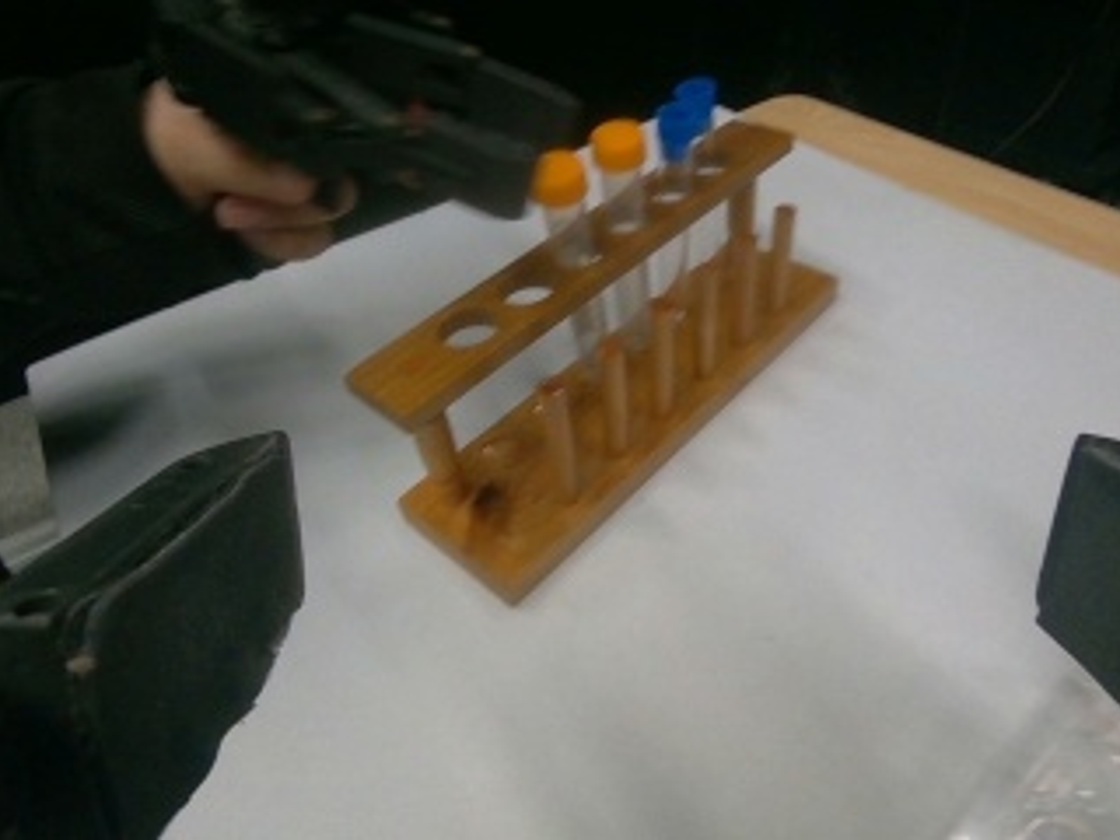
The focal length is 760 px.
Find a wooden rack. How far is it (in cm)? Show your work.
Location: (523, 491)
Endpoints: (403, 505), (788, 249)
Apparent size = sqrt((788 - 403)^2 + (505 - 249)^2) = 462 px
True size ≈ 20.6 cm
Distance from the camera = focal length * true size / apparent size = 760 * 20.6 / 462 = 33.9 cm
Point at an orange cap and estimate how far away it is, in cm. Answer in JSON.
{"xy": [558, 187], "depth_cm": 26.8}
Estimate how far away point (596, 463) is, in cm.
31.6
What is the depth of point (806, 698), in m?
0.251
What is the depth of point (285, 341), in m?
0.428
